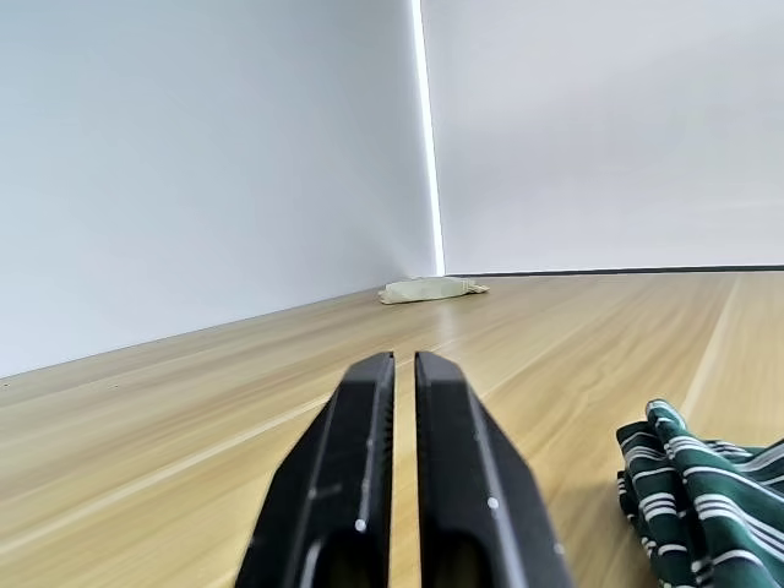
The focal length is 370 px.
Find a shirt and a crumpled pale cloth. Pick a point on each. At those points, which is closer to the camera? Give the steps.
Shirt: at (704, 491), depth ≈ 12.7 cm
Crumpled pale cloth: at (429, 290), depth ≈ 75.5 cm
Compare the depths: 12.7 < 75.5
Answer: shirt
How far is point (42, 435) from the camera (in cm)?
33.4
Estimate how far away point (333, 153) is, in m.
0.801
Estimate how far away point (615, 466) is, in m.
0.210
